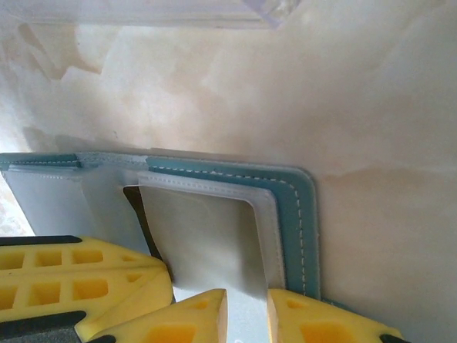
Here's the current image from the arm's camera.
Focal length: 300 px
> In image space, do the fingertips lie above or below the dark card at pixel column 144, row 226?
below
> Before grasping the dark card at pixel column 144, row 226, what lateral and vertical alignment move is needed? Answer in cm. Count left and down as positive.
(4.0, -0.7)
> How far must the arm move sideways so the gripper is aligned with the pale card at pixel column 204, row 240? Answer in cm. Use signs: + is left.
1.4
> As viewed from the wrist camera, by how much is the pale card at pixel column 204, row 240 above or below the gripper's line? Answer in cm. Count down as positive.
-1.5
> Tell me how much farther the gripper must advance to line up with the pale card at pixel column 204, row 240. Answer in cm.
1.2
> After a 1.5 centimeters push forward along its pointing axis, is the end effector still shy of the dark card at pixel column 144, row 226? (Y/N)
Y
